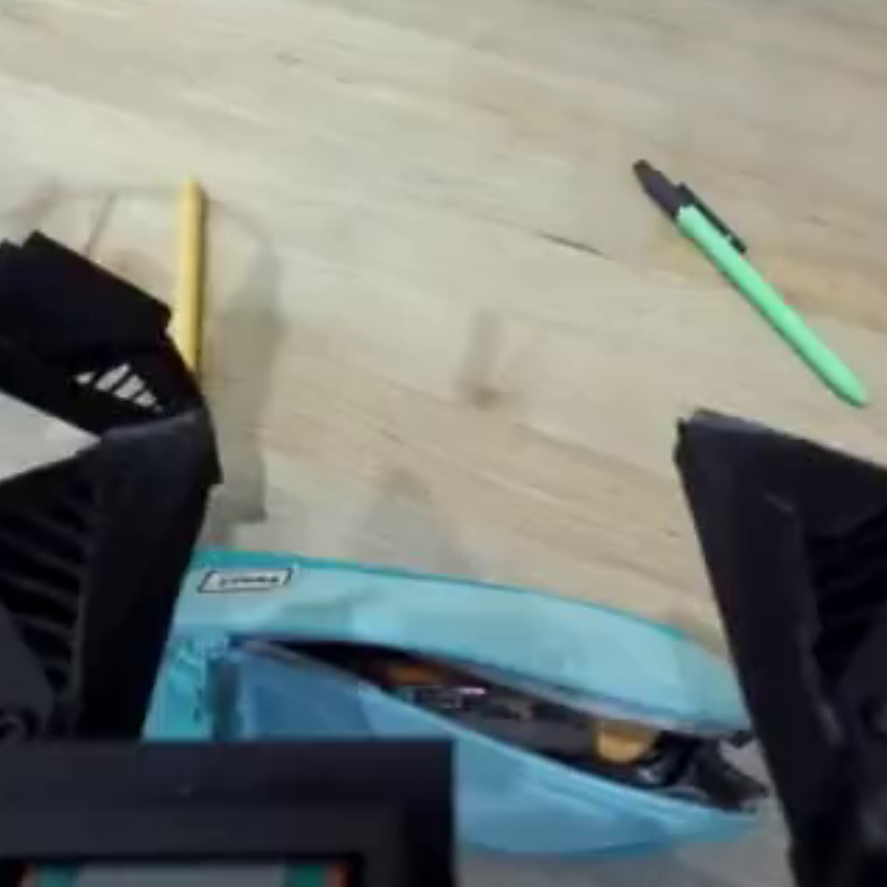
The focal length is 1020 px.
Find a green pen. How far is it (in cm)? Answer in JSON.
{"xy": [700, 228], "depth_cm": 45.5}
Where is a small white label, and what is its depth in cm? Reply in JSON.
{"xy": [222, 580], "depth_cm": 36.4}
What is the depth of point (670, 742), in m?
0.354
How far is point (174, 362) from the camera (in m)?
0.342
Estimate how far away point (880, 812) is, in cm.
10.1
